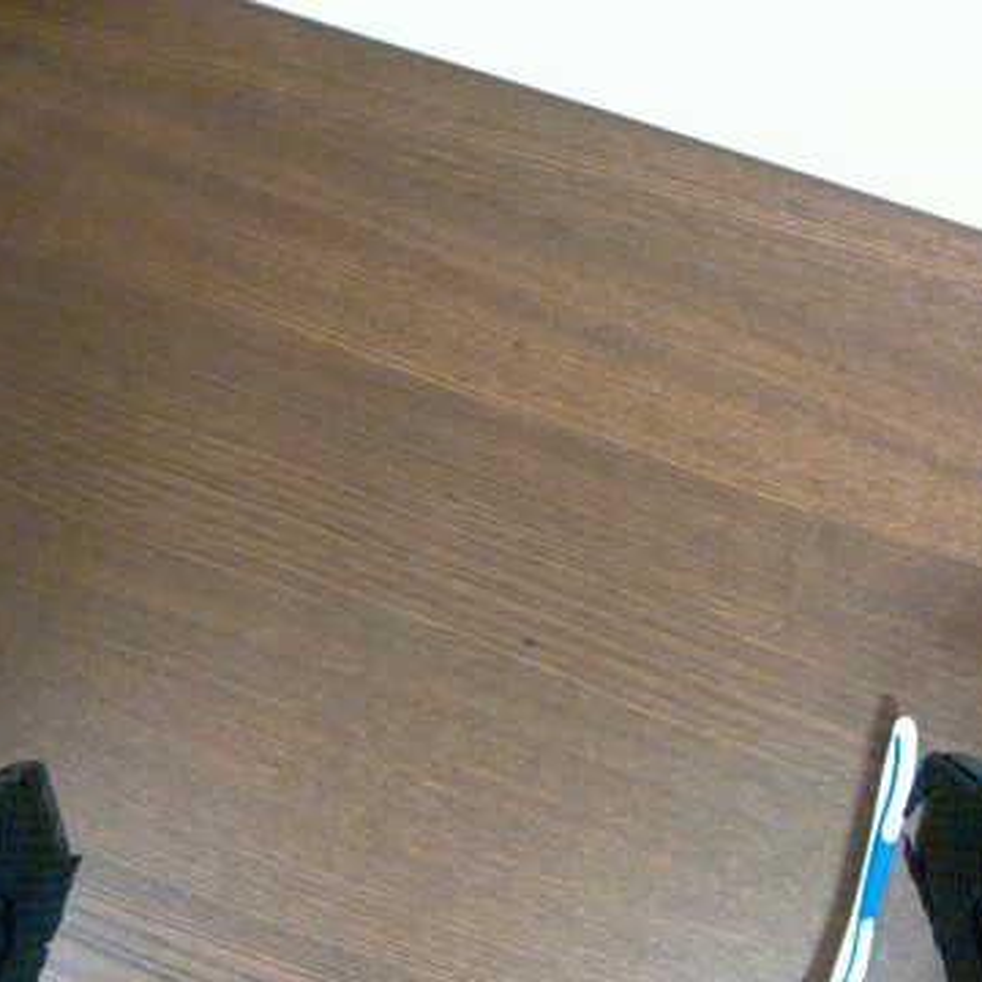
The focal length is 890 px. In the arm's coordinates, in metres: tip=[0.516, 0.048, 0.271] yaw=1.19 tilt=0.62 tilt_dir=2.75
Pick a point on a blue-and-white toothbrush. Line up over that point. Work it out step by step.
Blue-and-white toothbrush: at (898, 759)
Where the gripper would land: (493, 681)
Error right in the picture ≈ 0.167 m
Error up in the picture ≈ -0.030 m
Picture right, in the arm's axes = (cos(yaw), sin(yaw)) = (cos(1.19), sin(1.19)) = (0.372, 0.928)
Picture up, in the arm's axes = (-sin(yaw), cos(yaw)) = (-0.928, 0.372)
Move = error right * picture right + error up * picture up = 0.167 * (0.372, 0.928) + (-0.030) * (-0.928, 0.372) = (0.090, 0.144) m
Goal = tip + move = (0.516, 0.048) + (0.090, 0.144) = (0.606, 0.192) m
Length of the move = sqrt(0.090^2 + 0.144^2) = 0.170 m
Lined up to begin with (within 0.02 m)? 0.170 >= 0.02, so no
